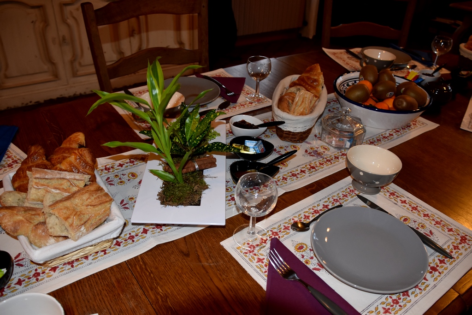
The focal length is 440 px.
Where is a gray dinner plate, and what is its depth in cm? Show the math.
Location: (369, 250)
Opposite edges: (313, 228), (426, 272)
Size in the image = sqrt((426 - 313)**2 + (272 - 228)**2) = 121 px
Real size ~ 26.9 cm
Depth = focal length * real size / size in the image = 440 * 26.9 / 121 = 97.8 cm
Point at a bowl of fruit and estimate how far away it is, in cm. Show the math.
Location: (381, 97)
Opposite edges: (333, 85), (428, 107)
Size in the image = sqrt((428 - 333)**2 + (107 - 85)**2) = 98 px
Real size ~ 31.7 cm
Depth = focal length * real size / size in the image = 440 * 31.7 / 98 = 142.3 cm
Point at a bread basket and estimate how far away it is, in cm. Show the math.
Location: (70, 245)
Opposite edges: (21, 246), (122, 227)
Size in the image = sqrt((122 - 21)**2 + (246 - 227)**2) = 103 px
Real size ~ 21.1 cm
Depth = focal length * real size / size in the image = 440 * 21.1 / 103 = 90.1 cm
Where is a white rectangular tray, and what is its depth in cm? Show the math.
Location: (182, 212)
Opposite edges: (131, 219), (225, 175)
Size in the image = sqrt((225 - 131)**2 + (219 - 175)**2) = 104 px
Real size ~ 24.0 cm
Depth = focal length * real size / size in the image = 440 * 24.0 / 104 = 101.5 cm
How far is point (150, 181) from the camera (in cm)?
106.8
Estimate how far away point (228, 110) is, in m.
1.441
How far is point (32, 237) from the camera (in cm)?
88.1
